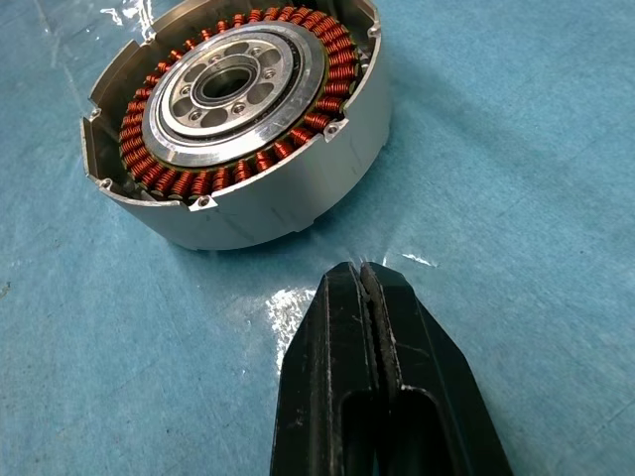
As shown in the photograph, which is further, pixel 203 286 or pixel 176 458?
pixel 203 286

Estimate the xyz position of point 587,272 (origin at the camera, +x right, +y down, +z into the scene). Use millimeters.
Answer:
(64, 7, 90)

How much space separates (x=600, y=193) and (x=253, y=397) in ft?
0.334

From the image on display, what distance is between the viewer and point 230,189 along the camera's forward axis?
0.302 feet

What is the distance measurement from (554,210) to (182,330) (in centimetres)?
10.7

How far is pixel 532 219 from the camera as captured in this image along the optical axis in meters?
0.100

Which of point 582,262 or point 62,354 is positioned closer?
point 582,262

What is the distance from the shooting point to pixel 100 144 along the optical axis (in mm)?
130

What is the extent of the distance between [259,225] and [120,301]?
5.8 centimetres

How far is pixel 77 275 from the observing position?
0.451 ft

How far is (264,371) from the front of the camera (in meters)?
0.102

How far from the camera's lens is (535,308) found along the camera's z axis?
0.090 metres

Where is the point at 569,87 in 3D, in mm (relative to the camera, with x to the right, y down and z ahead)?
(76, -45, 114)

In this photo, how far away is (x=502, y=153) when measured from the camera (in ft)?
0.362

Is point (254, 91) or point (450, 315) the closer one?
point (450, 315)

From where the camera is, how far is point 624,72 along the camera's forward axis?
0.111 m

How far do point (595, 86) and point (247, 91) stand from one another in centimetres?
10.2

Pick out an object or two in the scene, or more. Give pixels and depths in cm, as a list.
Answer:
- housing (239, 119): 11.3 cm
